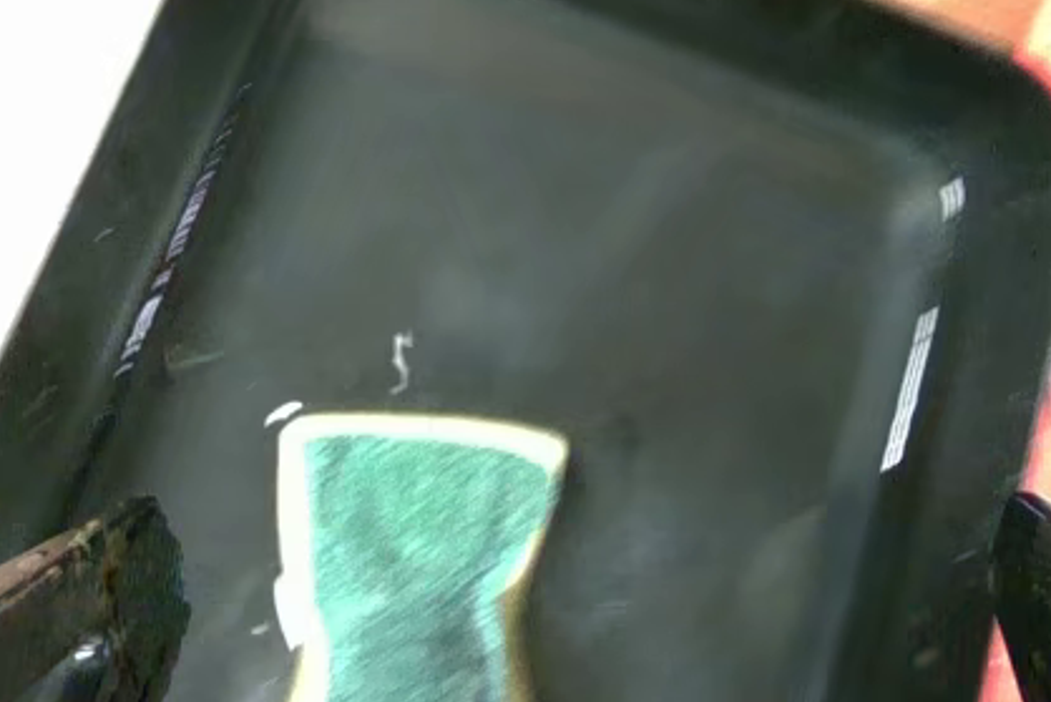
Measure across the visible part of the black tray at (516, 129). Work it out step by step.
True size ≈ 18.9 cm
Edge pixels: (80, 193), (1020, 463)
Size in pixels = √((1020 - 80)² + (463 - 193)²) = 978 px
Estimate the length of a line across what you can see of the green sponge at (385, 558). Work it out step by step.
True size ≈ 4.7 cm
Edge pixels: (282, 558), (531, 558)
Size in pixels = 531 - 282 = 249 px
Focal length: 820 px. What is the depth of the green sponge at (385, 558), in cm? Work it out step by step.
Distance = focal length · true size / size in pixels = 820 · 4.7 / 249 = 15.5 cm
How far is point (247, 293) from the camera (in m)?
0.177
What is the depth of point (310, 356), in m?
0.178
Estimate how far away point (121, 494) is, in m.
0.167
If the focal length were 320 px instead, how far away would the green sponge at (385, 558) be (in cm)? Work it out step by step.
Distance = focal length · true size / size in pixels = 320 · 4.7 / 249 = 6.0 cm
